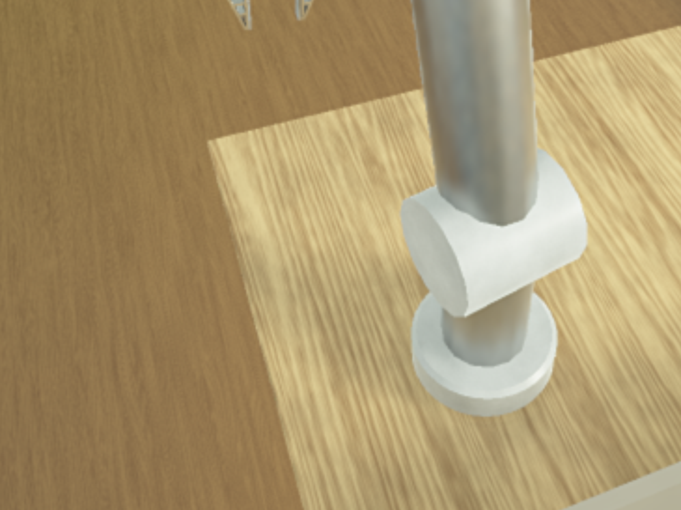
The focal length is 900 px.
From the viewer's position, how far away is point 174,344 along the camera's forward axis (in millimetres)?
1858

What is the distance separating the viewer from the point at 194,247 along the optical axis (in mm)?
2005

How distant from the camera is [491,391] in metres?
0.658

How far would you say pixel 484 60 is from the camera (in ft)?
1.552

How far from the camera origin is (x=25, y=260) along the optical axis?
2.020m

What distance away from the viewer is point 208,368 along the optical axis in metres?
1.817
